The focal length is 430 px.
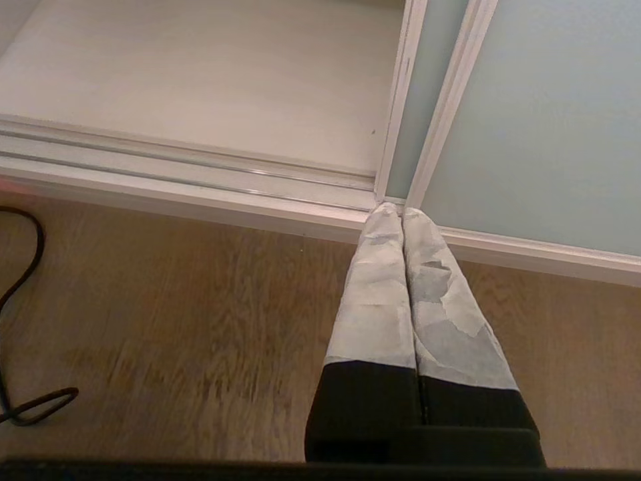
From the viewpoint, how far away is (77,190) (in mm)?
766

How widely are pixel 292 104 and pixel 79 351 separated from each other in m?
0.530

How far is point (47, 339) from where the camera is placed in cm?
69.2

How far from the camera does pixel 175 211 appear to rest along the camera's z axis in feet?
2.513

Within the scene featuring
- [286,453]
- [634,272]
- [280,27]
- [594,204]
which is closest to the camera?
[594,204]

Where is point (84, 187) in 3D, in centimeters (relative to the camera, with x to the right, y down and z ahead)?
(-39.1, -8.8, 75.1)

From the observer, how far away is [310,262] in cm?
74.4

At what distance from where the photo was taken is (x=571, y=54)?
0.364 m

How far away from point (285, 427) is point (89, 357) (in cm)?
31.6

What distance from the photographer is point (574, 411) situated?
0.644 m

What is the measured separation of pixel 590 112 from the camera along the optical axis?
1.371 ft

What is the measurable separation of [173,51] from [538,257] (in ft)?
2.511

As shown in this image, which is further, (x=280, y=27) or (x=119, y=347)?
(x=280, y=27)

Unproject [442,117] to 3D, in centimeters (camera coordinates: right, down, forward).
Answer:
(13.3, -13.5, 46.1)

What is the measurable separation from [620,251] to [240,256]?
2.041 feet

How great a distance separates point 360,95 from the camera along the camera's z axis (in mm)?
797

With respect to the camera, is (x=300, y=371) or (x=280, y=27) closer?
(x=300, y=371)
